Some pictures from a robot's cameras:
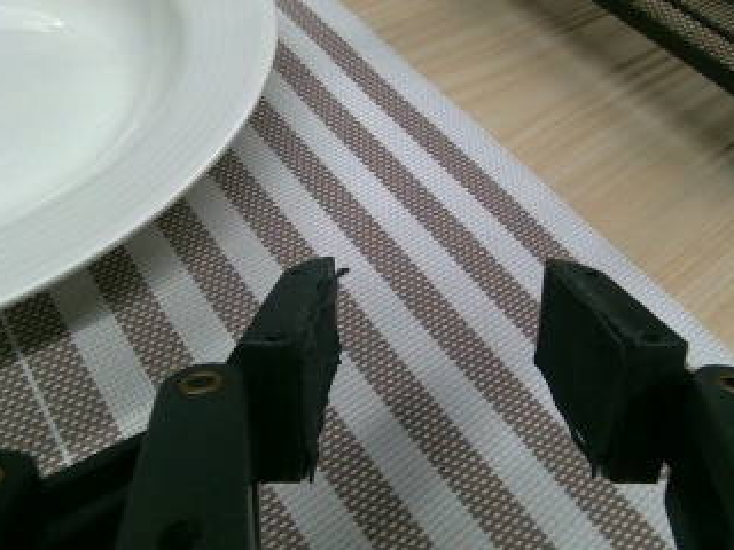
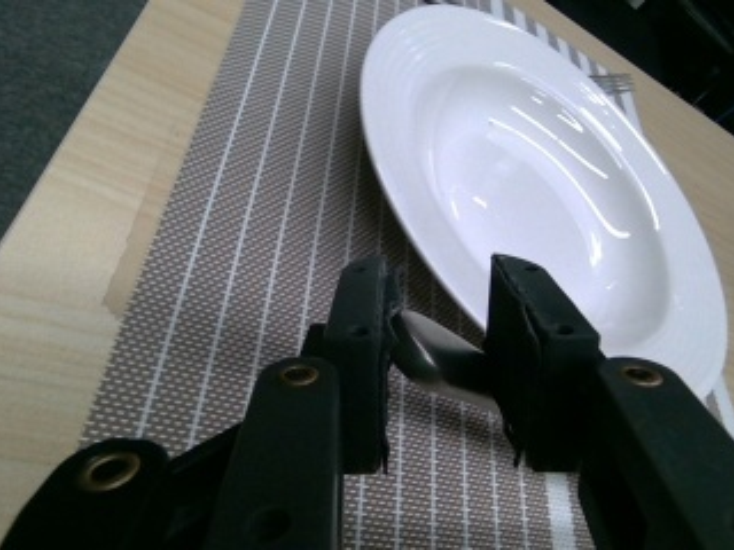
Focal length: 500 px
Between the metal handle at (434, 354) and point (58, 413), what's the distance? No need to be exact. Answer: The estimated distance from point (58, 413) to the metal handle at (434, 354) is 9 cm.
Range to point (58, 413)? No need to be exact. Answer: Point (58, 413) appears at a camera distance of 12 cm.
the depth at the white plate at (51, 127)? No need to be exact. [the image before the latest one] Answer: By my estimate, the white plate at (51, 127) is 17 cm from the camera.
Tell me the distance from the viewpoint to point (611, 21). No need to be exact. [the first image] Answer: Point (611, 21) appears at a camera distance of 23 cm.
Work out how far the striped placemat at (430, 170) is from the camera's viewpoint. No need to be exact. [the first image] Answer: The striped placemat at (430, 170) lies at roughly 17 cm from the camera.
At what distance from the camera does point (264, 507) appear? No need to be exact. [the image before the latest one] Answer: In camera coordinates, point (264, 507) has a depth of 12 cm.
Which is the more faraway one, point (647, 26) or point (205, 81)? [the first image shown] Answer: Between point (647, 26) and point (205, 81), the greater distance from the camera belongs to point (647, 26).
